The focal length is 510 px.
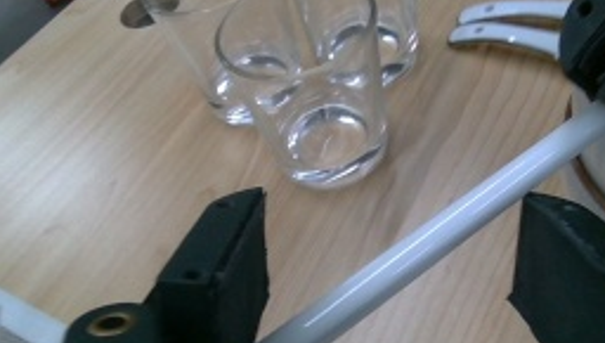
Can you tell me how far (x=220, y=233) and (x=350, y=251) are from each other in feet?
0.564

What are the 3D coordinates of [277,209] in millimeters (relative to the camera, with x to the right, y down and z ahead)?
(-13, 20, 275)

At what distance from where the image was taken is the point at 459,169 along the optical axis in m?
0.262

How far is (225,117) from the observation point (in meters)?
0.324

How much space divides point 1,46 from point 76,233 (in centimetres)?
181.3

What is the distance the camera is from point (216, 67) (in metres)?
0.285

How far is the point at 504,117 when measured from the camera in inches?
10.87

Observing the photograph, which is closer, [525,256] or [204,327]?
[204,327]

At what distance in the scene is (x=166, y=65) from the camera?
1.245 feet

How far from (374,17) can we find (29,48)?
1.099ft

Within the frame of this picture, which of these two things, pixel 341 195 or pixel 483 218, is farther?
pixel 341 195

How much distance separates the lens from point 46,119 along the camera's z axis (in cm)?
37.4

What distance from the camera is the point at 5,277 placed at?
0.293m

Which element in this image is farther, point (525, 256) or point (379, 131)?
point (379, 131)

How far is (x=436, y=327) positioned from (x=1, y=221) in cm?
26.4

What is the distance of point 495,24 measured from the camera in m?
0.304

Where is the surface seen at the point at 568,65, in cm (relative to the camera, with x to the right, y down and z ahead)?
(4.9, -1.9, 9.1)

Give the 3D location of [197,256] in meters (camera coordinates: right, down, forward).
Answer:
(-0.015, 0.013, 0.076)

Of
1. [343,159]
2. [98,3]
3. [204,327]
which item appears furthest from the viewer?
[98,3]

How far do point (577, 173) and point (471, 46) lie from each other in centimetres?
16.5

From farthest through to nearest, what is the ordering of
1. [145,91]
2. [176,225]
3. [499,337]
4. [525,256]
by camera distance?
[145,91] > [176,225] > [499,337] > [525,256]

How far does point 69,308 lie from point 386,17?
224mm

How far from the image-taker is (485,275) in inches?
8.80
